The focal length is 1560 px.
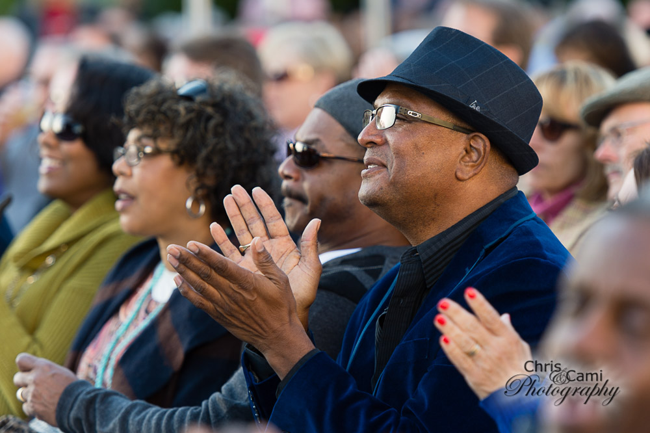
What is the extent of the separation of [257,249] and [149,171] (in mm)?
2847

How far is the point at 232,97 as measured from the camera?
23.6 ft

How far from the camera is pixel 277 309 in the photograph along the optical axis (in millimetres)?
4176

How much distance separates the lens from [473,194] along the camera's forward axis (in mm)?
4617

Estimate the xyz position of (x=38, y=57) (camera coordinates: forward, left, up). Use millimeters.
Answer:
(16312, 3008, 1666)

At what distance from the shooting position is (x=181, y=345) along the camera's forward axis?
5867 mm

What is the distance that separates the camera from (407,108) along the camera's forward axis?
4.64 metres

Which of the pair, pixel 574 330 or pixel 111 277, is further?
pixel 111 277

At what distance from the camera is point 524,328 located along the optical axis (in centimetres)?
381

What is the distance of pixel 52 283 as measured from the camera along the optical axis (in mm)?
7949

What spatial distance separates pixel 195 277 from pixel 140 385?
6.14 feet

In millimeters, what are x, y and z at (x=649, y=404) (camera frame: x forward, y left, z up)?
(2176, -453, -263)

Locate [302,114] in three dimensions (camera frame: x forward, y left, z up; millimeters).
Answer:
(12258, 177, 806)

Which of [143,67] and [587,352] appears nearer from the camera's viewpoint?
[587,352]

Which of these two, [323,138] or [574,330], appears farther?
[323,138]

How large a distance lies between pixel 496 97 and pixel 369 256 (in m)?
1.55

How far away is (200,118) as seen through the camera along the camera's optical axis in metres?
6.96

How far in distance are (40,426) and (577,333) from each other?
435cm

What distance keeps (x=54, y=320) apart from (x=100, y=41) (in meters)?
10.5

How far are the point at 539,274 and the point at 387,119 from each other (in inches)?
37.7

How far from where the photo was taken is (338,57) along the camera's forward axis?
502 inches

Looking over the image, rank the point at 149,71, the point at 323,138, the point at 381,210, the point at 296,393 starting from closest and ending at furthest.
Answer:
the point at 296,393
the point at 381,210
the point at 323,138
the point at 149,71

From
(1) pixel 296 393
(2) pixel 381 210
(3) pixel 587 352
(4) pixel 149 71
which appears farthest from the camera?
(4) pixel 149 71
